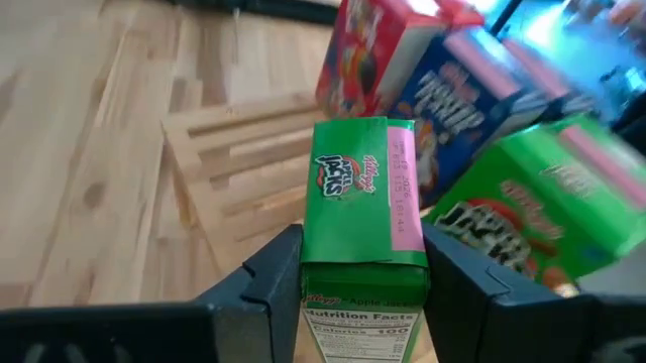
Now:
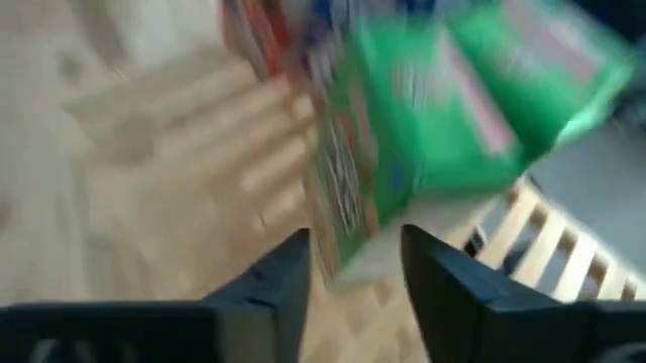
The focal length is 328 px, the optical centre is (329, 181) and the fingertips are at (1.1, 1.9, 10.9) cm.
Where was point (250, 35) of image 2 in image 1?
[342, 103]
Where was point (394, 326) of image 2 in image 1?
out of view
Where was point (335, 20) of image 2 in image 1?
[417, 108]
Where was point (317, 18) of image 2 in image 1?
[403, 101]
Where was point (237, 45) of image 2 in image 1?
[326, 106]
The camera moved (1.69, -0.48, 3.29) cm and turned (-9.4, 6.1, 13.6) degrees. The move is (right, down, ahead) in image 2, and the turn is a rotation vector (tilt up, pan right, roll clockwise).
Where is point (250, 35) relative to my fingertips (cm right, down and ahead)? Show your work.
Match in image 1: (342, 103)
Lens distortion: small
With the camera's turn undone = (342, 103) rotated by (9.4, -6.1, -13.6) degrees = (281, 47)
Shift in x = 281 - 250 = 31 px
Pixels from centre = 281 - 329 = -48 px
Depth = (focal length × move right - pixels from centre × move ahead) / shift = (328 × 1.69 - (-48) × 3.29) / 31 = (554.32 - (-157.92)) / 31 = 712.24 / 31 = 23.0 cm
Right of the camera = (x - centre x) × depth / focal length = (250 - 329) × 23.0 / 328 = -5.5 cm
Down from the camera = (y - centre y) × depth / focal length = (35 - 181) × 23.0 / 328 = -10.2 cm
From the fingertips = (right, down, depth) - fingertips = (-5.5, -10.2, 23.0) - (1.1, 1.9, 10.9) = (-6.6, -12.1, 12.1) cm
Between the fingers? no
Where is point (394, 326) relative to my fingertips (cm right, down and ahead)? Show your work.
Match in image 1: out of view, so can't triangulate
Estimated depth ≈ 19.6 cm
Right of the camera = (x - centre x) × depth / focal length = (394 - 329) × 19.6 / 328 = 3.9 cm
Down from the camera = (y - centre y) × depth / focal length = (326 - 181) × 19.6 / 328 = 8.7 cm
From the fingertips = (right, down, depth) - fingertips = (3.9, 8.7, 19.6) - (1.1, 1.9, 10.9) = (2.8, 6.8, 8.7) cm
Between the fingers? no
